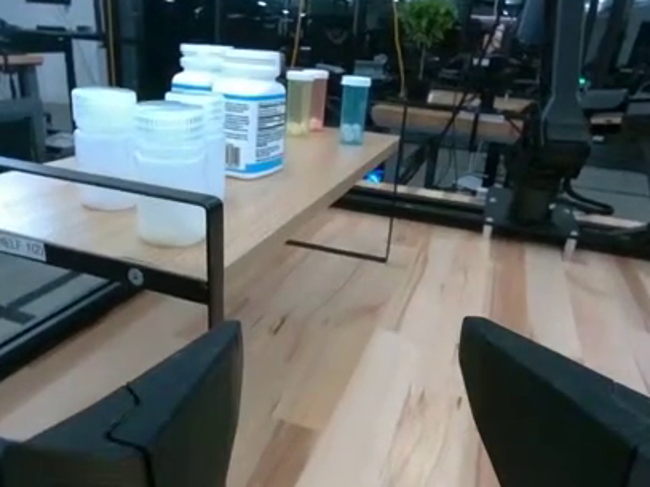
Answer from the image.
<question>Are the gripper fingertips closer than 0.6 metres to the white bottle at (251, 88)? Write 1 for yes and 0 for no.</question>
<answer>1</answer>
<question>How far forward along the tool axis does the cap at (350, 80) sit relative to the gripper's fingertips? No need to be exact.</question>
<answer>about 41 centimetres</answer>
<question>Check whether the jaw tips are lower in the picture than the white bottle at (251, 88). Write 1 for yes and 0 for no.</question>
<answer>1</answer>
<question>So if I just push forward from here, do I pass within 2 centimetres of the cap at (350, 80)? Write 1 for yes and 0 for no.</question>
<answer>0</answer>
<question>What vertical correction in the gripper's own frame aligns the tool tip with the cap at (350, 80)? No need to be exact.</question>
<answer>up: 4 centimetres</answer>
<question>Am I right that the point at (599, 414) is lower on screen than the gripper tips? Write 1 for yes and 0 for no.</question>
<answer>1</answer>
